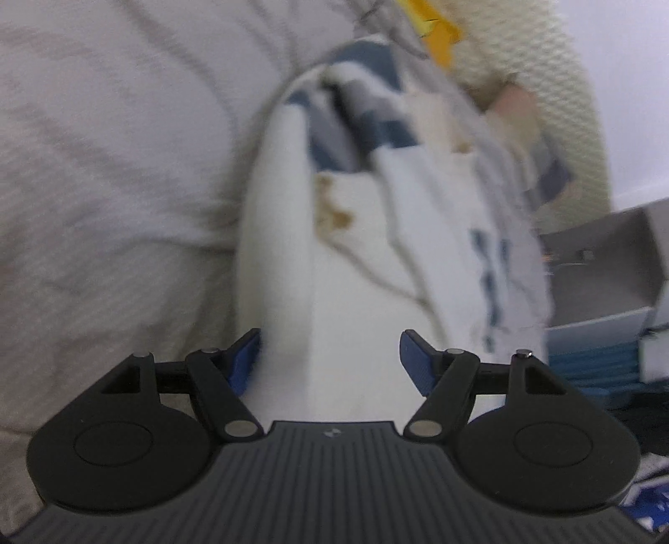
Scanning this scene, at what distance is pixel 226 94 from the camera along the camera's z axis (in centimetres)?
21.8

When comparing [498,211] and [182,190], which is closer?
[182,190]

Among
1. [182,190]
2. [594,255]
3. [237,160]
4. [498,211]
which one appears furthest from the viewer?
[594,255]

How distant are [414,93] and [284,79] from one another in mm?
282

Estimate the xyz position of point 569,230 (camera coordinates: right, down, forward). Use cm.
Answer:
(139.5, -20.7, 146.8)

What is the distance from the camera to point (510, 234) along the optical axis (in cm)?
82.0

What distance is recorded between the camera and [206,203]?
0.624 feet

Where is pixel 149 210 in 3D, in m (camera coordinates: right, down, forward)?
(-0.109, -0.032, 0.160)

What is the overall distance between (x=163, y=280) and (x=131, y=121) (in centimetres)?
10.7

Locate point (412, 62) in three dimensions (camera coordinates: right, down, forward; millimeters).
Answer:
(160, -411, 525)

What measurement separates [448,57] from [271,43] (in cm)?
67.8

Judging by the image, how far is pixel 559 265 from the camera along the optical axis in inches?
68.63

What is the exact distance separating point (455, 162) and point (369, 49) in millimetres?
256

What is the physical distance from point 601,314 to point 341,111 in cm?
208.7

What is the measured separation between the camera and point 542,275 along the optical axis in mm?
1178

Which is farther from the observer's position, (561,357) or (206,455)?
(561,357)

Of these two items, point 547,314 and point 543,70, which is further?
point 547,314

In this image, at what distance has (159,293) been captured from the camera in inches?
6.32

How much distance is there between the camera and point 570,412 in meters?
0.054

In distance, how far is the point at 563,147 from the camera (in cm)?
102.8

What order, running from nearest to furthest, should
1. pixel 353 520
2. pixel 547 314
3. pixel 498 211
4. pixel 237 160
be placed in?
pixel 353 520 < pixel 237 160 < pixel 498 211 < pixel 547 314

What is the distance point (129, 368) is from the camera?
77mm

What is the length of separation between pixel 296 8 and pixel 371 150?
9.33 inches
